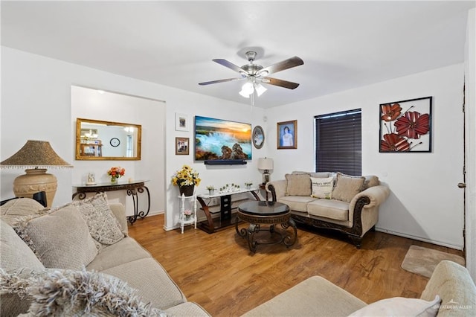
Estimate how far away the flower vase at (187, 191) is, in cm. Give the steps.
Edge pixels: (179, 189), (194, 189)
Physical size ≈ 25.5 cm
Size in the image = 194 - 179 = 15 px
Focal length ≈ 210 px
Distance = focal length * physical size / size in the image = 210 * 25.5 / 15 = 357.0 cm
